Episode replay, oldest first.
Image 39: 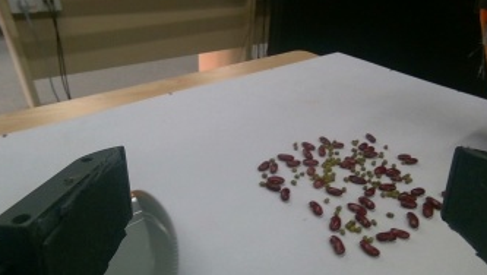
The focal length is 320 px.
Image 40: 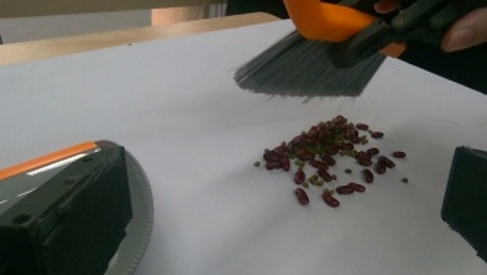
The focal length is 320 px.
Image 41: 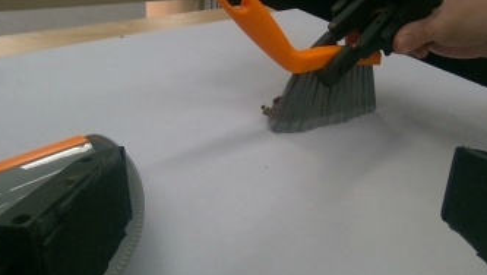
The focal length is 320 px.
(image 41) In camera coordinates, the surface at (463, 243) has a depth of 0.7 ft.
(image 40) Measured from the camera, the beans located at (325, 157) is 1.0 ft away.
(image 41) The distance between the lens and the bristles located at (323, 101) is 1.1 ft.
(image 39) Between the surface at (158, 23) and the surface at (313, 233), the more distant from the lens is the surface at (158, 23).
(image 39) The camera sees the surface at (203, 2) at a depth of 5.3 ft.
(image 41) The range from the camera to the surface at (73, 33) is 1.5 ft.
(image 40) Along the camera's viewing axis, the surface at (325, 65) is 0.8 ft out.
